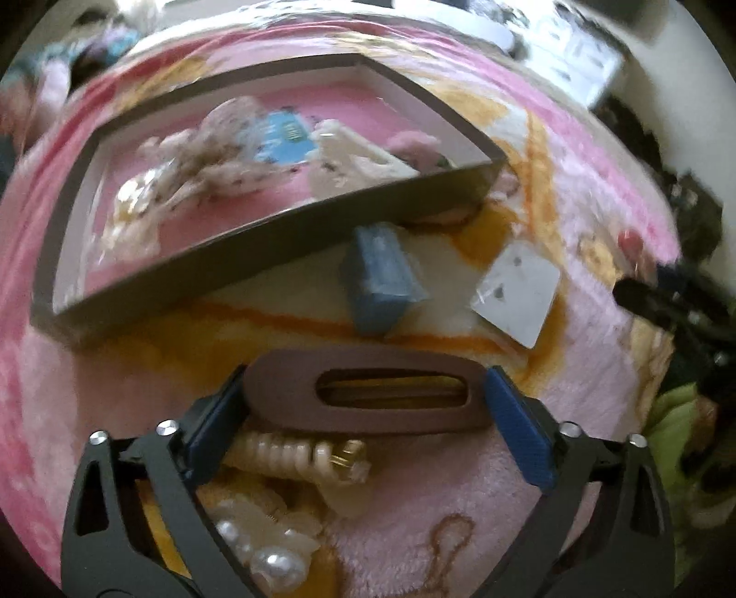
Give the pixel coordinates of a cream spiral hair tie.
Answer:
[294,455]

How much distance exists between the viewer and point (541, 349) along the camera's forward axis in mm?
131

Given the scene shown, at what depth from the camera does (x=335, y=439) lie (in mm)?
86

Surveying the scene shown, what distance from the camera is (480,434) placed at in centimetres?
10.5

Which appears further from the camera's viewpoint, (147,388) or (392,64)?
(392,64)

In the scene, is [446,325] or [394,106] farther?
[394,106]

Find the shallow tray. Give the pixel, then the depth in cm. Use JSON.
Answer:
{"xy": [258, 257], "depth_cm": 12.2}

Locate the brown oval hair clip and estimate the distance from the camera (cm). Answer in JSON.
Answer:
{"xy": [363, 395], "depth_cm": 10.0}

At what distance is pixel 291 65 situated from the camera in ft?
0.716

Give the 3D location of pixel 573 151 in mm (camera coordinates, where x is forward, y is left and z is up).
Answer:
(296, -304, 209)

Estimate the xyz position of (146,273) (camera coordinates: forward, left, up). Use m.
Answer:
(0.089, 0.089, 0.008)

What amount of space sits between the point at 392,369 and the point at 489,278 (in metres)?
0.074

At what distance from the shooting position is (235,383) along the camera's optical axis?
0.091 m

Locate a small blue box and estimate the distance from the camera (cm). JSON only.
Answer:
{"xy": [381, 280], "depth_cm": 10.9}

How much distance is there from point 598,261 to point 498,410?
0.186m

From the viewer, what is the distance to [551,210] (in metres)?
0.203

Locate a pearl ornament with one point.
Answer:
[272, 552]

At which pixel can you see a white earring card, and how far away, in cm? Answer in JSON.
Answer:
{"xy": [517, 289], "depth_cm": 13.5}

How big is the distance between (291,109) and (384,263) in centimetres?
20.0

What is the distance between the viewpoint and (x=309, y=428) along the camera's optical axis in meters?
0.084

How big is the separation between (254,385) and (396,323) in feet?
0.229

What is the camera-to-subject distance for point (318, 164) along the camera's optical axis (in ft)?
0.491

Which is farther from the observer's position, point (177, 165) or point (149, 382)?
point (177, 165)
